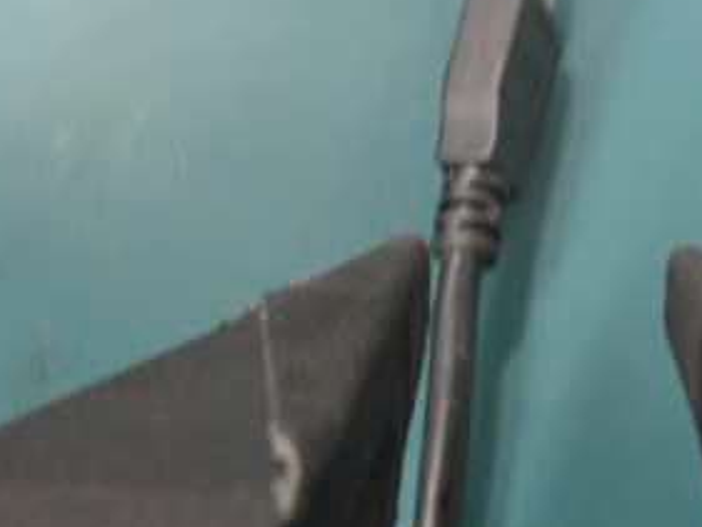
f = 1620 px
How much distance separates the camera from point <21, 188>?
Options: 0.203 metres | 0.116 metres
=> 0.203 metres
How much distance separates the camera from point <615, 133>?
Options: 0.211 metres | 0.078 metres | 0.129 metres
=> 0.211 metres
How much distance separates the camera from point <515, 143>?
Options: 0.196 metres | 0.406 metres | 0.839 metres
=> 0.196 metres
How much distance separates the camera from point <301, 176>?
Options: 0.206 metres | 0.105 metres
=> 0.206 metres
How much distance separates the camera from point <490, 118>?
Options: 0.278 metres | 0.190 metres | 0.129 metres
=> 0.190 metres
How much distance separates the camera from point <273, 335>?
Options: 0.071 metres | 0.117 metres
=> 0.117 metres
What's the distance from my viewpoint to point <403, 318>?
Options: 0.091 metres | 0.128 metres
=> 0.128 metres
